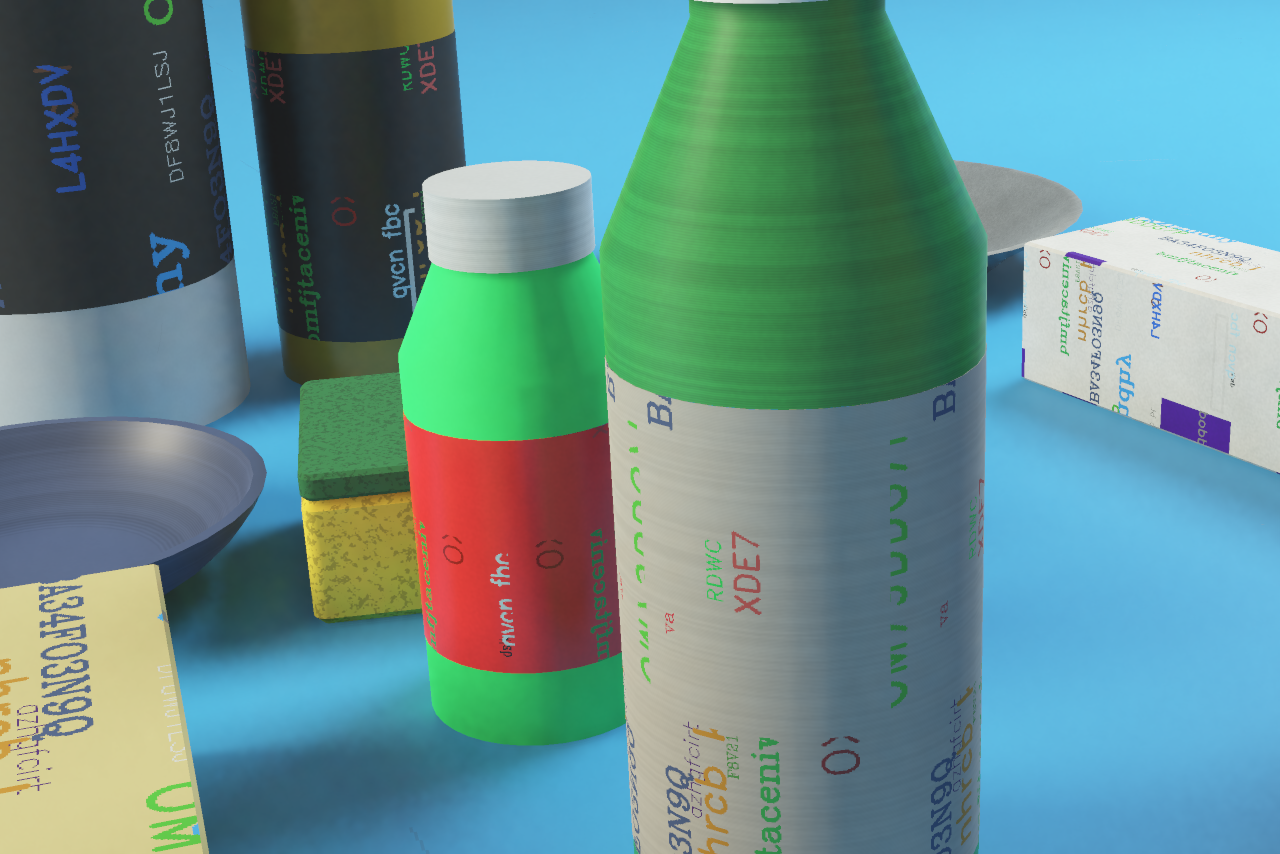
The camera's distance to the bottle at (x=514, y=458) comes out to 33.4 cm.
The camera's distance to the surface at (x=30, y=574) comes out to 42.9 cm.
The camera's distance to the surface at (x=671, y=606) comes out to 26.4 cm.
